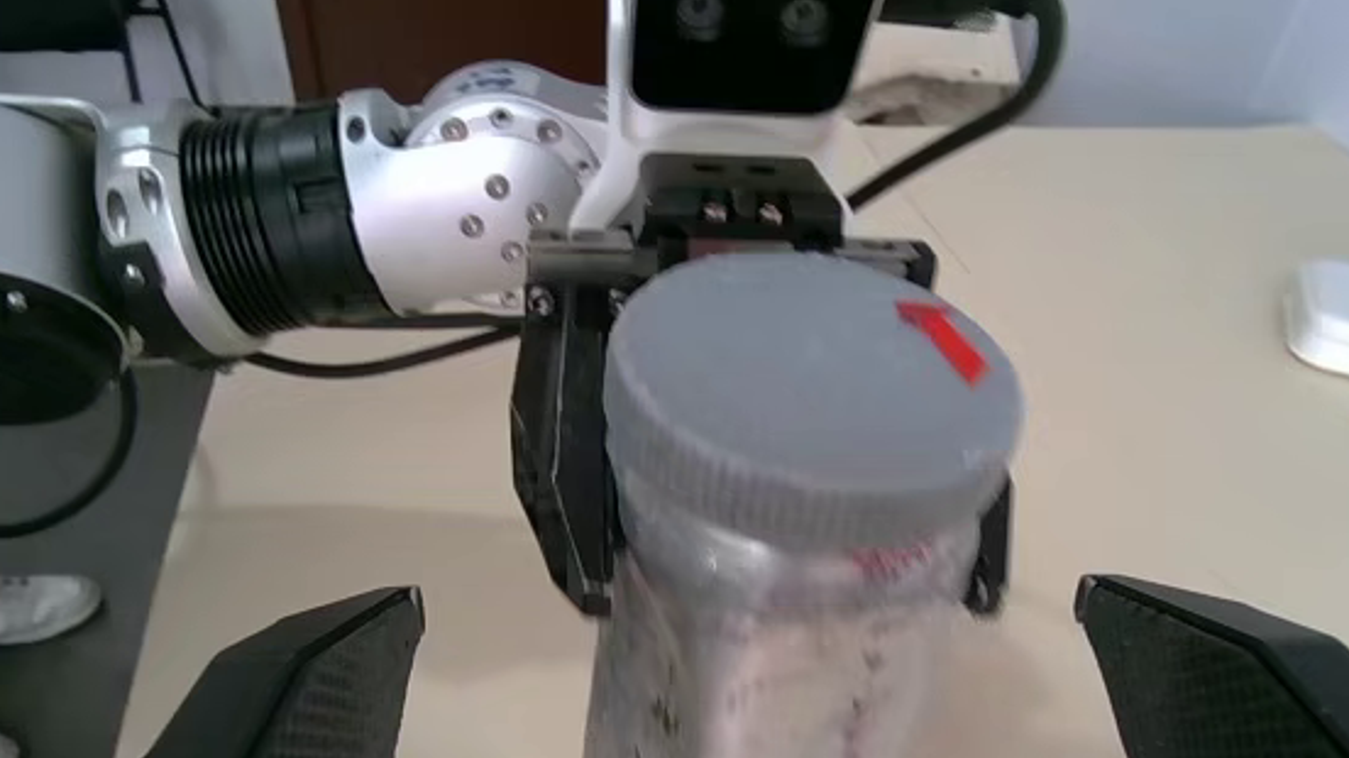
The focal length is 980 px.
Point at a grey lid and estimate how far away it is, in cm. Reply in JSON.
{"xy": [790, 407], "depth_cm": 10.2}
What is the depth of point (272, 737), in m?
0.068
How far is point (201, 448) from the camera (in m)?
0.413
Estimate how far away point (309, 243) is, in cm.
23.4
